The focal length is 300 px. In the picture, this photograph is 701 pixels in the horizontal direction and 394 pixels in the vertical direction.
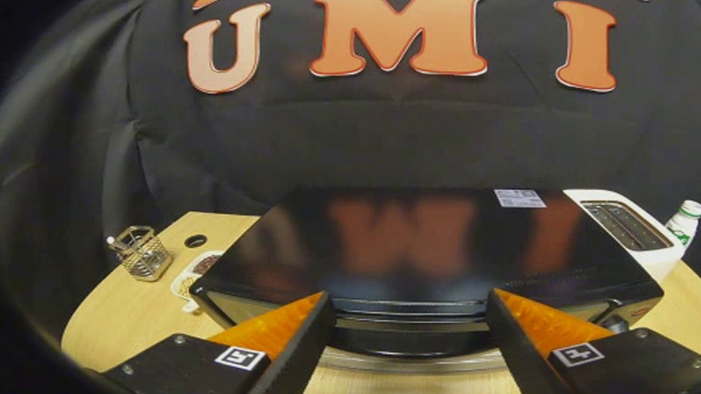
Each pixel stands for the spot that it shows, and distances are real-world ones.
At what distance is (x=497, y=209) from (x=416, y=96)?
1.411ft

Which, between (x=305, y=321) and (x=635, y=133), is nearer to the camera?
(x=305, y=321)

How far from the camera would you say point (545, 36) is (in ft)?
1.511

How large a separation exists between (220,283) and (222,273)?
1.4 centimetres

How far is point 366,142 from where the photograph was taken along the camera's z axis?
0.712 metres

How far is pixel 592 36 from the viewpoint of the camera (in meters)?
0.411

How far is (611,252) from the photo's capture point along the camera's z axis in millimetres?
188

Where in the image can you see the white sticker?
(520, 198)

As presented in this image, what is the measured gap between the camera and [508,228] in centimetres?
25.5

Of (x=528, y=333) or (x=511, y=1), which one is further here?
(x=511, y=1)

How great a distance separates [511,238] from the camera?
0.787ft

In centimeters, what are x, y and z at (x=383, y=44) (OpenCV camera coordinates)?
(5.7, -39.8, 59.2)

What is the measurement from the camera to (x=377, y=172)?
74.0 centimetres

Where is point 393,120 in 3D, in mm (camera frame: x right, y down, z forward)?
(94, -204, 666)

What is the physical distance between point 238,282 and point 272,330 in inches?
4.40

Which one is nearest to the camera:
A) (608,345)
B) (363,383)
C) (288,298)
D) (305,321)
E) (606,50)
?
(608,345)

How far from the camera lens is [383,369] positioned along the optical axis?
29.0 centimetres

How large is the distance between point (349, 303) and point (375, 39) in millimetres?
639

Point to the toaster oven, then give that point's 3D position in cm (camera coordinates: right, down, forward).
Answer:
(422, 249), at (5.9, 5.1, 24.1)

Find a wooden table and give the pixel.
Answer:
[121, 320]
